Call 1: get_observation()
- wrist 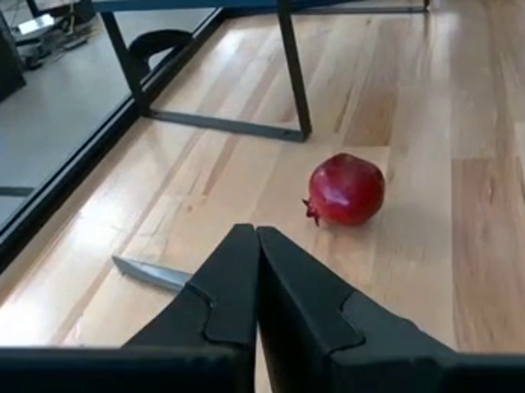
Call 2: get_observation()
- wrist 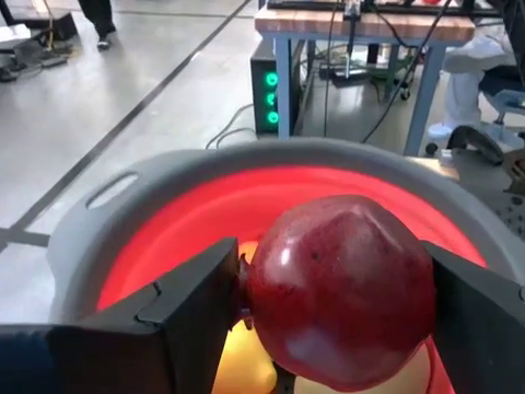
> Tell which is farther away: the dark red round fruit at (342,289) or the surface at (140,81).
the surface at (140,81)
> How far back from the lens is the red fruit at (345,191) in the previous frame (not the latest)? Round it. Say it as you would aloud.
thirty-one centimetres
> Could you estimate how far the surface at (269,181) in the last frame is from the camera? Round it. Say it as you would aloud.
twenty-two centimetres
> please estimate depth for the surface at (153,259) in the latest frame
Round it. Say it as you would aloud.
eighteen centimetres
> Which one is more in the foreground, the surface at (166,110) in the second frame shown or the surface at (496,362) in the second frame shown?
the surface at (496,362) in the second frame shown
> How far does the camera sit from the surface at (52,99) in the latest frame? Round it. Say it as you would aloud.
two hundred seventy-three centimetres
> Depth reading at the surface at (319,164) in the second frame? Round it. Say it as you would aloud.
twenty-one centimetres
